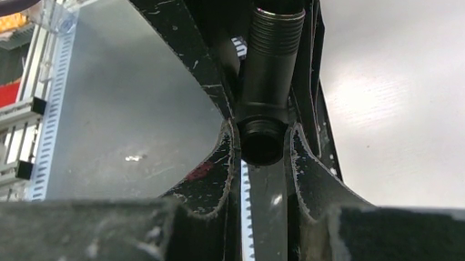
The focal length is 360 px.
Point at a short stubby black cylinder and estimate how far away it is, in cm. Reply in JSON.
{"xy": [279, 16], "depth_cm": 12.7}
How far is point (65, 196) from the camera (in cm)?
55.3
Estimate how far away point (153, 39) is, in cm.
63.8
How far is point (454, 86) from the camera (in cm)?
42.7
